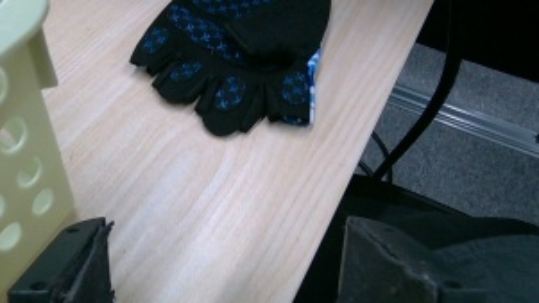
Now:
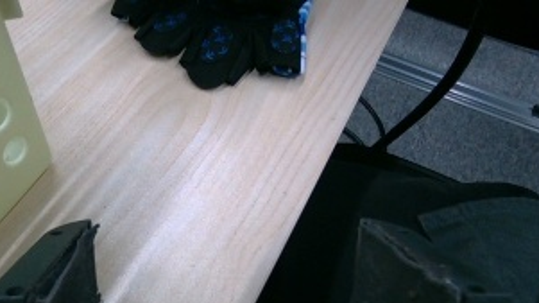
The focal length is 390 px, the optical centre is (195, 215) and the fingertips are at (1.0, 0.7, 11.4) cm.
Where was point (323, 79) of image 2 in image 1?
[331, 126]
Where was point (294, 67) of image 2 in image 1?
[304, 117]
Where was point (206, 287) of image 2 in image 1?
out of view
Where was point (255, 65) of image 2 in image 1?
[266, 113]
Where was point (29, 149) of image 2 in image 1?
[55, 198]
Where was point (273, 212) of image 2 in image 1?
[286, 257]
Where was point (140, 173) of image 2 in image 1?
[158, 218]
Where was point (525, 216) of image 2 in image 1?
[534, 254]
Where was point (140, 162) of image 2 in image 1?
[158, 207]
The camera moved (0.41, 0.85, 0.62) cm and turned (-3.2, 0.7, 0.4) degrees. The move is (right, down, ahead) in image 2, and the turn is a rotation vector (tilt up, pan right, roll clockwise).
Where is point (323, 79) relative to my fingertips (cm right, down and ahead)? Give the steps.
In image 1: (331, 126)
Lens distortion: small
Without the rotation = (331, 126) rotated by (3.2, -0.7, -0.4) degrees = (327, 102)
Shift in y = 102 - 79 = 23 px
Pixels from centre = 102 - 215 = -113 px
Depth = (focal length · move down - pixels from centre · move ahead) / shift = (390 · 0.85 - (-113) · 0.62) / 23 = (331.5 - (-70.06)) / 23 = 401.56 / 23 = 17.5 cm
Right of the camera = (x - centre x) · depth / focal length = (323 - 195) · 17.5 / 390 = 5.7 cm
Down from the camera = (y - centre y) · depth / focal length = (79 - 215) · 17.5 / 390 = -6.1 cm
Offset = (right, down, depth) - fingertips = (5.7, -6.1, 17.5) - (1.0, 0.7, 11.4) = (4.7, -6.8, 6.1) cm
Is that point where the fingertips would close? no
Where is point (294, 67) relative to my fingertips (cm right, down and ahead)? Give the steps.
In image 1: (304, 117)
Lens distortion: small
Without the rotation = (304, 117) rotated by (3.2, -0.7, -0.4) degrees = (300, 93)
Shift in y = 93 - 67 = 26 px
Pixels from centre = 93 - 215 = -122 px
Depth = (focal length · move down - pixels from centre · move ahead) / shift = (390 · 0.85 - (-122) · 0.62) / 26 = (331.5 - (-75.64)) / 26 = 407.14 / 26 = 15.7 cm
Right of the camera = (x - centre x) · depth / focal length = (294 - 195) · 15.7 / 390 = 4.0 cm
Down from the camera = (y - centre y) · depth / focal length = (67 - 215) · 15.7 / 390 = -6.0 cm
Offset = (right, down, depth) - fingertips = (4.0, -6.0, 15.7) - (1.0, 0.7, 11.4) = (3.0, -6.7, 4.3) cm
Is that point where the fingertips would close? no
